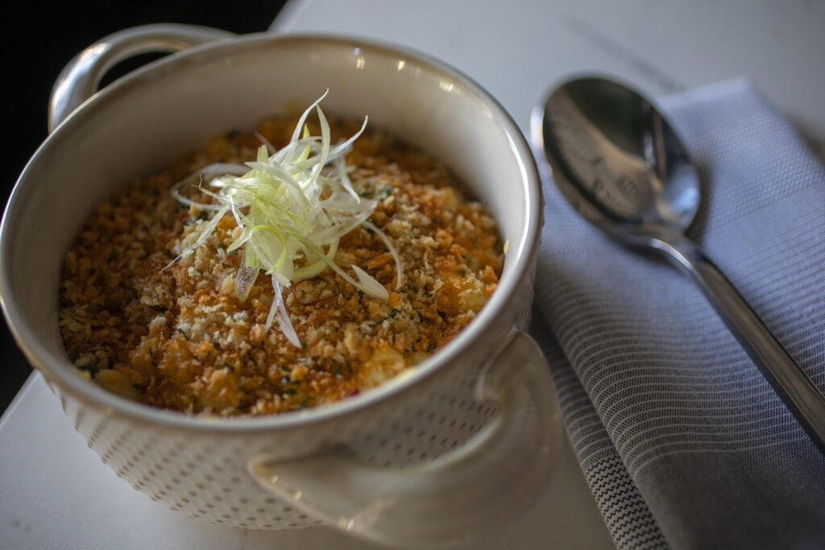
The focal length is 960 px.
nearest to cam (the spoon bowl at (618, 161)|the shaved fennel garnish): shaved fennel garnish
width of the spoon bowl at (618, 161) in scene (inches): 1.5
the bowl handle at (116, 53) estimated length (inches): 2.1
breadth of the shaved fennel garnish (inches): 1.8
